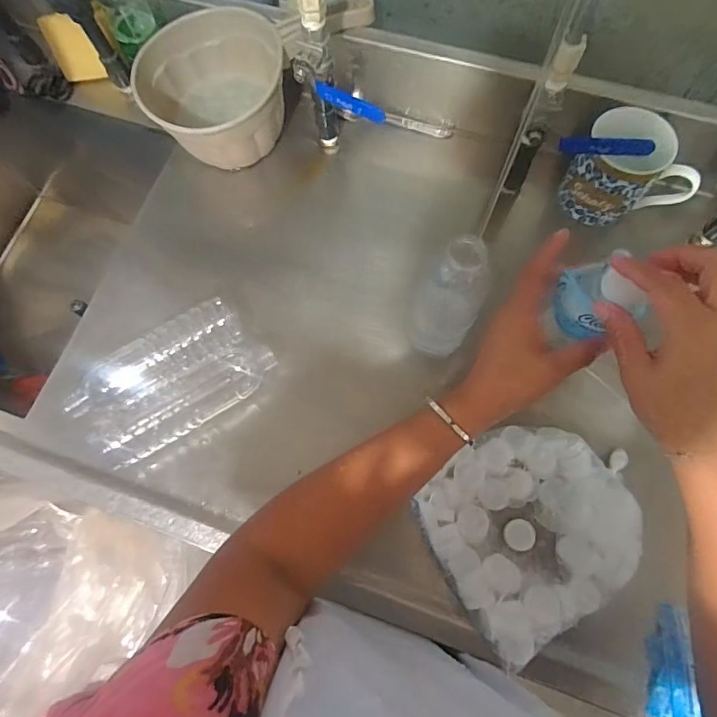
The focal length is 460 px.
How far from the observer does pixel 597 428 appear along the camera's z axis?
52.6 cm

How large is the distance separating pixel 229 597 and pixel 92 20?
27.10 inches

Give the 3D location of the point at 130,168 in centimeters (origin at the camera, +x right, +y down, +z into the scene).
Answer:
(-56.5, -47.1, 114.5)

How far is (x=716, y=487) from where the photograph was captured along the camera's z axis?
0.28 m

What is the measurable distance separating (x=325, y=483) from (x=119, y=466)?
0.27 m

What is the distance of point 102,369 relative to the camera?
0.51m

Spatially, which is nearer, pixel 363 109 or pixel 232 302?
pixel 363 109

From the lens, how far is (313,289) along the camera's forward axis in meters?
0.56

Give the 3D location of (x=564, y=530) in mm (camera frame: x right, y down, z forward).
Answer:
(208, 174, 460)

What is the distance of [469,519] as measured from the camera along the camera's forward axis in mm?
472

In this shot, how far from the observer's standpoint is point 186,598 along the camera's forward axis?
305 millimetres

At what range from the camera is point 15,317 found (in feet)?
3.52

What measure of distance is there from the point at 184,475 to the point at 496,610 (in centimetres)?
35.8

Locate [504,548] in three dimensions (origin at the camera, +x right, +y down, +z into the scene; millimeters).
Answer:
(149, 194, 464)

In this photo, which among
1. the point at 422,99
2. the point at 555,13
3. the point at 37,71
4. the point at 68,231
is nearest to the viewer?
the point at 555,13

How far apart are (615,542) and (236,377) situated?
431 millimetres

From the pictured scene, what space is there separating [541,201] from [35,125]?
0.99 meters

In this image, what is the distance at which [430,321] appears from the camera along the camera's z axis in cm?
46.3

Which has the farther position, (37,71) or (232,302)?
(37,71)

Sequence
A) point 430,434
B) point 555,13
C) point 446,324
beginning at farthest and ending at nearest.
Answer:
point 555,13
point 446,324
point 430,434

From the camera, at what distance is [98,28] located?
0.59m

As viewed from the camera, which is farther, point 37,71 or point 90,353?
point 37,71

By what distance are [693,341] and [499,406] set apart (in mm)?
137
